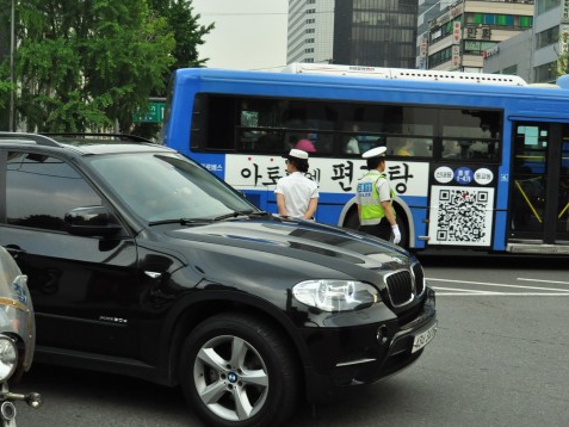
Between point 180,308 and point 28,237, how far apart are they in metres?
1.17

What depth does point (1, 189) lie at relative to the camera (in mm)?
5810

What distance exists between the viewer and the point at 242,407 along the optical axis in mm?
4982

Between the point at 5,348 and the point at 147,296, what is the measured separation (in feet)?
7.72

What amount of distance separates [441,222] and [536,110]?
89.8 inches

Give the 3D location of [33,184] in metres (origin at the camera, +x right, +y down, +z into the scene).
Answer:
(-1.55, -0.18, 5.76)

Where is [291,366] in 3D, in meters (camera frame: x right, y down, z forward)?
(0.04, 0.80, 4.91)

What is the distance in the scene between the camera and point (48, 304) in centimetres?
548

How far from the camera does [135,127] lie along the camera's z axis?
4285 centimetres

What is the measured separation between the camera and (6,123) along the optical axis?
34.5 meters

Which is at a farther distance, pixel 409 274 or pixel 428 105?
pixel 428 105

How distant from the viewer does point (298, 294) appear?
488 cm

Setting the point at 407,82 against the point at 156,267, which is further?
the point at 407,82

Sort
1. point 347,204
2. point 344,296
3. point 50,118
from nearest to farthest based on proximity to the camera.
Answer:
point 344,296 < point 347,204 < point 50,118

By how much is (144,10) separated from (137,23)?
1.41 m

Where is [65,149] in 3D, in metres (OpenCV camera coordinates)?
(-1.35, -0.39, 5.72)

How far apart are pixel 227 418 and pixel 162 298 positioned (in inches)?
29.2

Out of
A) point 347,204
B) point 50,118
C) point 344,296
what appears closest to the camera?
point 344,296

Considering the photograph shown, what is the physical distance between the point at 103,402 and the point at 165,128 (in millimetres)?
9293

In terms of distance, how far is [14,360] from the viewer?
2.89 metres

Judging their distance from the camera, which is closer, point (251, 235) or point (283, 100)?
point (251, 235)

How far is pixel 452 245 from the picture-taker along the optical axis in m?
14.4

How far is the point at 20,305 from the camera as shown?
117 inches
